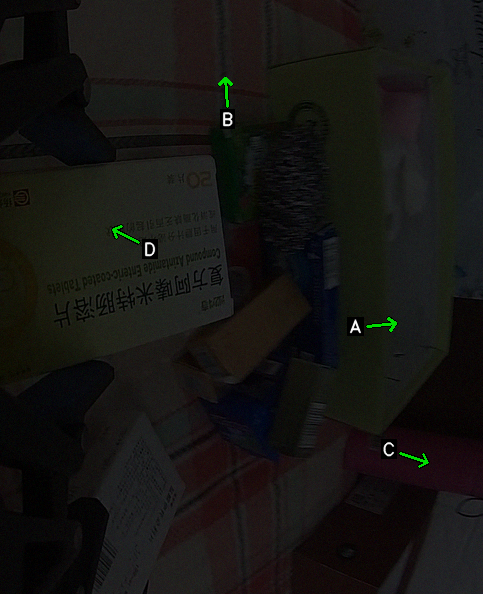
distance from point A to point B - 306 millimeters
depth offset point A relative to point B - 189 millimeters
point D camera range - 139 millimeters
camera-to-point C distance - 444 millimeters
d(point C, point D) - 441 millimeters
